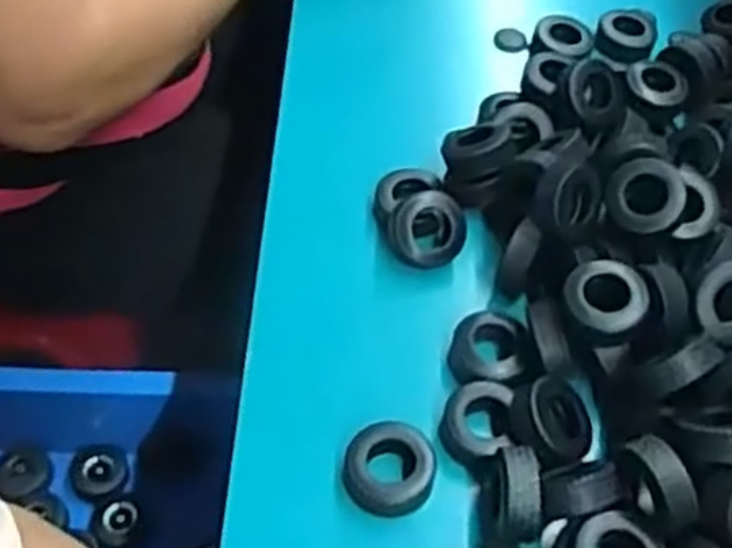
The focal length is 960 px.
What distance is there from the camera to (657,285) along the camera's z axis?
415 mm

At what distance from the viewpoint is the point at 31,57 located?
1.639ft

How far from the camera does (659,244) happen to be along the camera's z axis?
1.470 ft

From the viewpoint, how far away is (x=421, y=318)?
484 mm

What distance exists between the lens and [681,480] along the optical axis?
36.6 centimetres

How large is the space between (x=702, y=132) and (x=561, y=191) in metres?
0.102

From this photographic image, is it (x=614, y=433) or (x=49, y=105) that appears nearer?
(x=614, y=433)

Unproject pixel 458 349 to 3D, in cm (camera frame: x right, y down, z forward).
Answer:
(4.3, 3.5, 44.5)

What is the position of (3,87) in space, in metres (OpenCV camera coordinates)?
(-0.187, -0.097, 0.509)

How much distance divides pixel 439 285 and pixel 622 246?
0.319 feet

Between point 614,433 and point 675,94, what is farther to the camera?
point 675,94

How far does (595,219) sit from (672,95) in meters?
0.122

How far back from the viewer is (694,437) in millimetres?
374

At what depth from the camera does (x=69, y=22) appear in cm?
49.9

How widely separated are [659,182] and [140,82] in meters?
0.287

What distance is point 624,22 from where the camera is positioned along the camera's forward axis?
589mm

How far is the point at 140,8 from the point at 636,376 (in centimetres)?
33.1

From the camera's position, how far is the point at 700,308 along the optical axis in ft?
1.356

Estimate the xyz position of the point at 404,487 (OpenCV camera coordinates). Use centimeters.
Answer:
(1.6, 8.7, 39.8)
